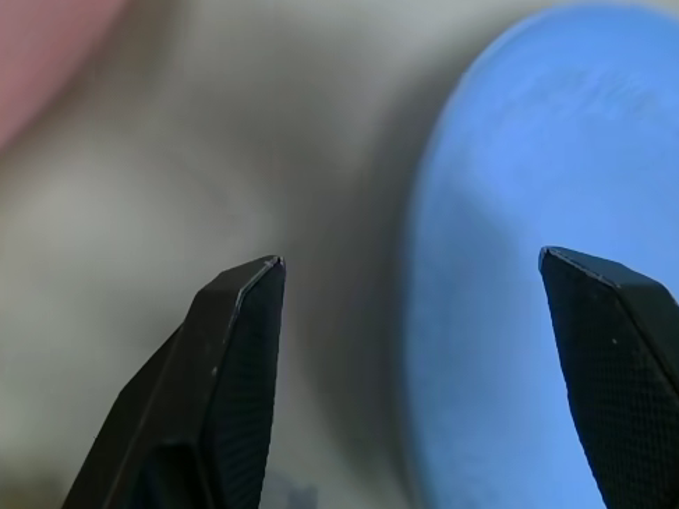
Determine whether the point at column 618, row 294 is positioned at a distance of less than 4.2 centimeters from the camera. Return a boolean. false
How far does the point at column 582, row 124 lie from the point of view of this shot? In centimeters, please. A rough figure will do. Around 17 centimeters.
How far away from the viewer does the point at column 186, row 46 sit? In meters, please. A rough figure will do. Looks like 0.12 meters.
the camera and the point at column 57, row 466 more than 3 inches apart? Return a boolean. true
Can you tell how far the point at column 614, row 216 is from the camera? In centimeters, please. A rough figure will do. Roughly 17 centimeters from the viewpoint.
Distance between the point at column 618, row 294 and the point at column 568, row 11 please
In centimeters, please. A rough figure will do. Around 12 centimeters.
